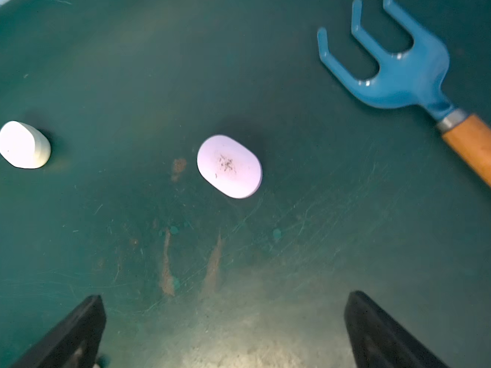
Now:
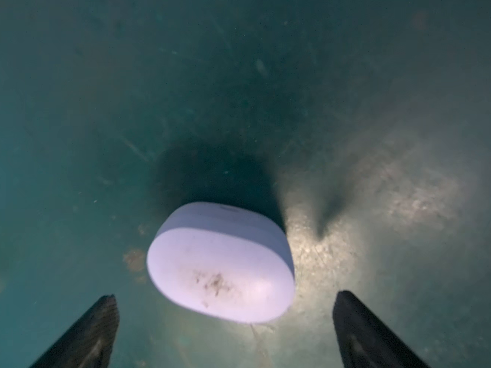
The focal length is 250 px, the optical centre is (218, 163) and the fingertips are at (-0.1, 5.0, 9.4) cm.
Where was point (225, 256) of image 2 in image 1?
[237, 152]
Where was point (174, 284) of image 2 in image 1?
[207, 159]
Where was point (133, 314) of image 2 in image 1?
[154, 199]
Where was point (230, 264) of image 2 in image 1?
[238, 157]
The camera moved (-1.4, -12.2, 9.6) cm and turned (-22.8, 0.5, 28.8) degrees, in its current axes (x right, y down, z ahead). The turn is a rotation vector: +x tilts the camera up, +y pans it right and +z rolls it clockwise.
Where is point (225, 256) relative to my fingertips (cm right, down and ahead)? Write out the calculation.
Match in image 1: (237, 152)
Lens distortion: small
Corrected for the turn = (237, 152) rotated by (22.8, -0.5, -28.8) degrees = (202, 41)
Disparity in y = 41 − 256 = -215 px
Pixels from centre = 41 − 163 = -122 px
Depth = (focal length × move down − pixels from centre × move ahead) / disparity = (250 × (-12.2) − (-122) × 9.6) / (-215) = (-3050 − (-1171.2)) / (-215) = -1878.8 / (-215) = 8.7 cm
Right of the camera ≈ 0.2 cm
Down from the camera ≈ 3.1 cm
From the fingertips = (right, down, depth) − fingertips = (0.2, 3.1, 8.7) − (-0.1, 5.0, 9.4) = (0.3, -1.9, -0.7) cm
Between the fingers? no
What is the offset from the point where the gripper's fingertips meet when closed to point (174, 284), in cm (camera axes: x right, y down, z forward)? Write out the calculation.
Match in image 1: (207, 159)
Lens distortion: small
Corrected for the turn = (207, 159) rotated by (22.8, -0.5, -28.8) degrees = (177, 65)
Disparity in y = 65 − 284 = -219 px
Pixels from centre = 65 − 163 = -98 px
Depth = (focal length × move down − pixels from centre × move ahead) / disparity = (250 × (-12.2) − (-98) × 9.6) / (-219) = (-3050 − (-940.8)) / (-219) = -2109.2 / (-219) = 9.6 cm
Right of the camera ≈ -1.7 cm
Down from the camera ≈ 4.4 cm
From the fingertips = (right, down, depth) − fingertips = (-1.7, 4.4, 9.6) − (-0.1, 5.0, 9.4) = (-1.6, -0.6, 0.2) cm
Between the fingers? yes
